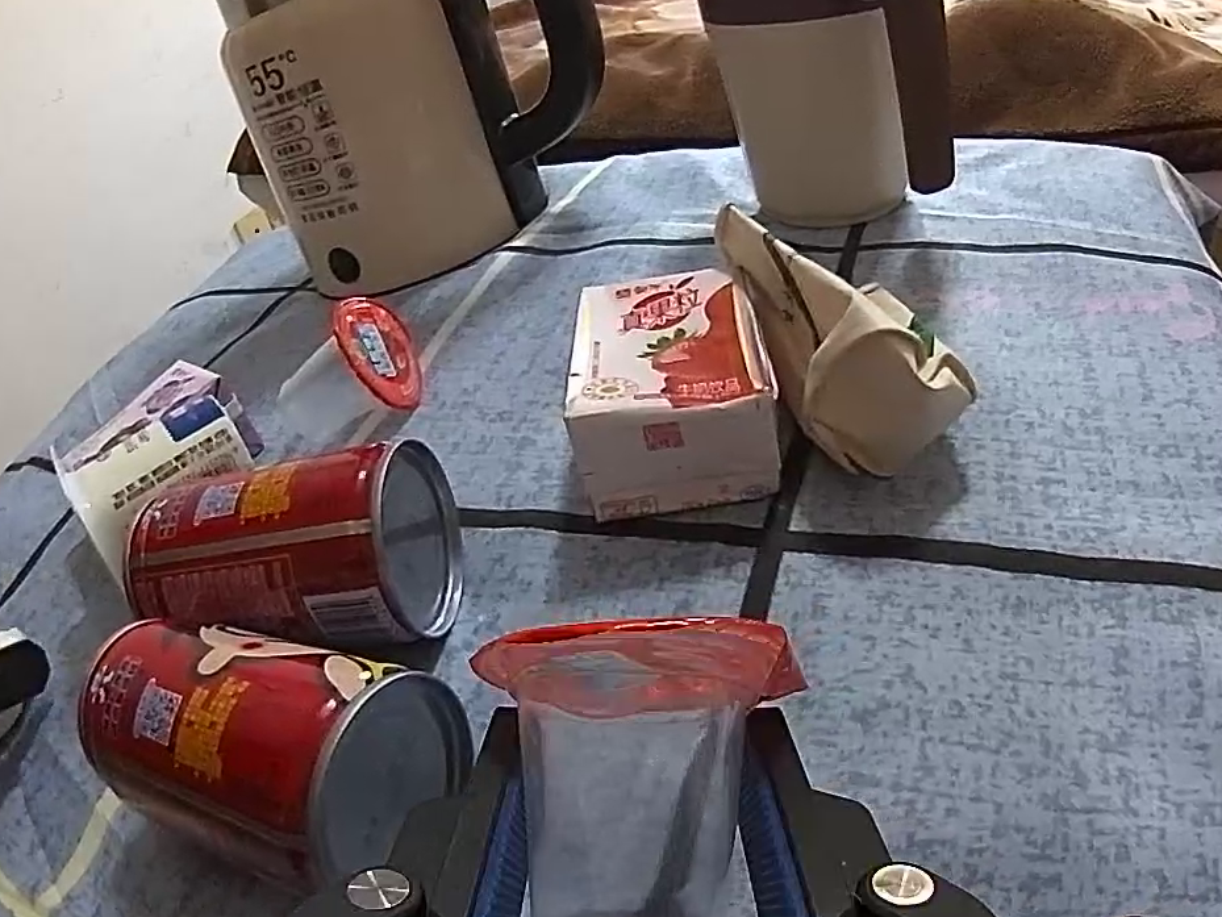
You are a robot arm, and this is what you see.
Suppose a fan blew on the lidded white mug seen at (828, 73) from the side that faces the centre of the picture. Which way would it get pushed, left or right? right
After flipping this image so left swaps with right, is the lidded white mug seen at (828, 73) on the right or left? left
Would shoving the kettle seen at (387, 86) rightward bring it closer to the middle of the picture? yes
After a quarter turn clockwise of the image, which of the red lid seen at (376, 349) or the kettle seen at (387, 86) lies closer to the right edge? the kettle
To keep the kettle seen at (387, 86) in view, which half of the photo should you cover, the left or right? right
